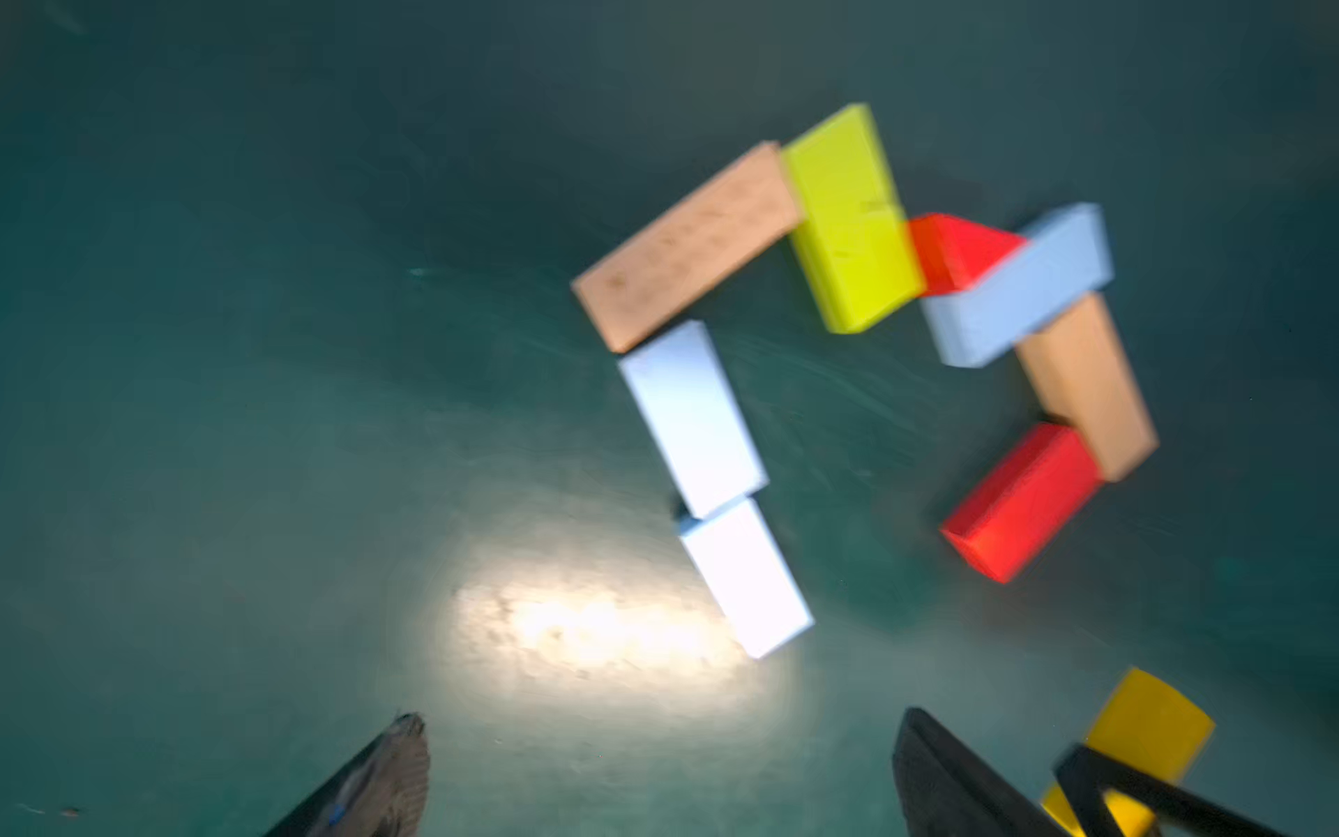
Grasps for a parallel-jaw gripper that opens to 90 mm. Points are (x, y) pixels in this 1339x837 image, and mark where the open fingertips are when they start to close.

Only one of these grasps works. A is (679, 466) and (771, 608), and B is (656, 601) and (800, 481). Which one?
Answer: B

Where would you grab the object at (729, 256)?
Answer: [[903, 338], [951, 197]]

